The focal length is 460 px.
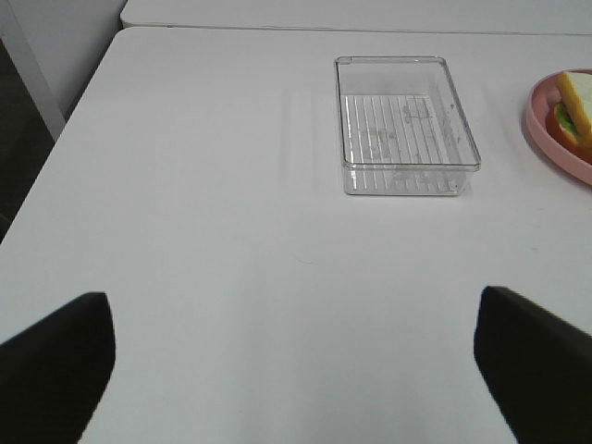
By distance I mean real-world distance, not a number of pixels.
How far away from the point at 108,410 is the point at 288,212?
0.230 meters

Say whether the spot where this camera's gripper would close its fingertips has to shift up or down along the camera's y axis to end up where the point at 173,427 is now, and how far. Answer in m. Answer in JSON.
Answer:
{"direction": "down", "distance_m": 0.130}

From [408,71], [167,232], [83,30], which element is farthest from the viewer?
[83,30]

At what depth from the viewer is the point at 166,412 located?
33.7cm

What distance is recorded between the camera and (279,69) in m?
0.629

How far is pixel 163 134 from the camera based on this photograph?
21.21 inches

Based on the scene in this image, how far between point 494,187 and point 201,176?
0.314m

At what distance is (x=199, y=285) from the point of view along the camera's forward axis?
407mm

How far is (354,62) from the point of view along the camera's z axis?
0.563 metres

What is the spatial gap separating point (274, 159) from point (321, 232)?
0.374ft

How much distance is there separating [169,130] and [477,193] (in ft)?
1.163

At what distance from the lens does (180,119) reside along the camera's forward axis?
1.826ft

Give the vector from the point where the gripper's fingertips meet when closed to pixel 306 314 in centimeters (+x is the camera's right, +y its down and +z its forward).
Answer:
(1.1, 6.4, 26.8)

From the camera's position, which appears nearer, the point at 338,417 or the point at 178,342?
the point at 338,417

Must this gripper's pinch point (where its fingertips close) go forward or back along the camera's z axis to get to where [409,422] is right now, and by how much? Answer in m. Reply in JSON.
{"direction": "forward", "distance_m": 0.212}

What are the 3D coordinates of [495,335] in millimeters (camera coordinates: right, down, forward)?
(49, 32, 112)

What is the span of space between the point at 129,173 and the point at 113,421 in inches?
10.03

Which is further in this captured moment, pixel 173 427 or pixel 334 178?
pixel 334 178

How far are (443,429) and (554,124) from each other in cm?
37.0

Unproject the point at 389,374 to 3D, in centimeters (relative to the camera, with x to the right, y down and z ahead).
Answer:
(7.4, 13.4, 35.6)

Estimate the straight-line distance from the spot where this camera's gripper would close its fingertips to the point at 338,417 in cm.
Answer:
25.0

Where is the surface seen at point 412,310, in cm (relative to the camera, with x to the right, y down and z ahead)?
(10.1, 9.3, 39.2)

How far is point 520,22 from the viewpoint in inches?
28.10

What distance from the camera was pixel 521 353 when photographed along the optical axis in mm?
102

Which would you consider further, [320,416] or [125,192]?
[125,192]

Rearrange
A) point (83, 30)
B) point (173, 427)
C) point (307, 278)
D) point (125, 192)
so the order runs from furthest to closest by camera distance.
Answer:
point (83, 30) > point (125, 192) > point (307, 278) > point (173, 427)

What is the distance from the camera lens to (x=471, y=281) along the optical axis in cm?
41.2
